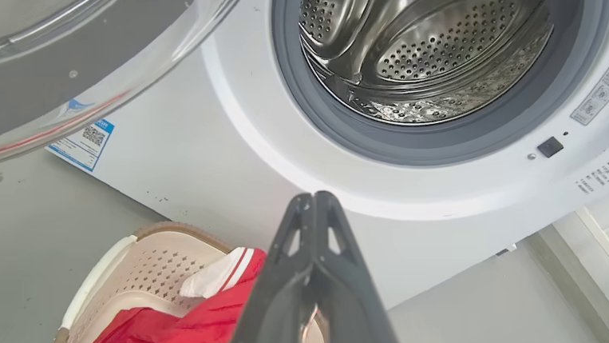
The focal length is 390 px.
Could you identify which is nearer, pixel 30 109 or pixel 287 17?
pixel 30 109

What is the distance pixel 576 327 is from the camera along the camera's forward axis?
1.388m

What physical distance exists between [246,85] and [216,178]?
147 millimetres

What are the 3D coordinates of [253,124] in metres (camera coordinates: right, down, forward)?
(-0.066, -0.060, 0.510)

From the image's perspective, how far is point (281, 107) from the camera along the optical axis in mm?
492

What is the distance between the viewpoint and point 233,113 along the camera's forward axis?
0.493 meters

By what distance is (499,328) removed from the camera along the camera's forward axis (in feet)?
3.558

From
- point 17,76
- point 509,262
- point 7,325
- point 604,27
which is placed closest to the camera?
point 17,76

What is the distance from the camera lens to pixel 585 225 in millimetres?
1849

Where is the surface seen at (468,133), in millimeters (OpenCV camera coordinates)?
(207, -48, 488)

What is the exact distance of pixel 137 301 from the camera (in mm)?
539

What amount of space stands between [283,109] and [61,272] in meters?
0.365

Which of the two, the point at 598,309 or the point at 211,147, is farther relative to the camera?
the point at 598,309

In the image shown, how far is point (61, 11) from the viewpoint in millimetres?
257

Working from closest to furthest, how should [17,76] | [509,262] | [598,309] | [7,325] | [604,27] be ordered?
1. [17,76]
2. [604,27]
3. [7,325]
4. [509,262]
5. [598,309]

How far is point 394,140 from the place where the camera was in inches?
20.05

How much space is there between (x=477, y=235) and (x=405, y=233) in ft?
0.329

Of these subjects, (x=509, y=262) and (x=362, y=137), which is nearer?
(x=362, y=137)

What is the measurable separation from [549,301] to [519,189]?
3.846 feet

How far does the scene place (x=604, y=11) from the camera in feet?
1.196

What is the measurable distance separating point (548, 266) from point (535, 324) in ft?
1.498

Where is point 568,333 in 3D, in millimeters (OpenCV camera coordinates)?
(939, 575, 1325)

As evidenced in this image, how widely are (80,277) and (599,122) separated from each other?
680 millimetres
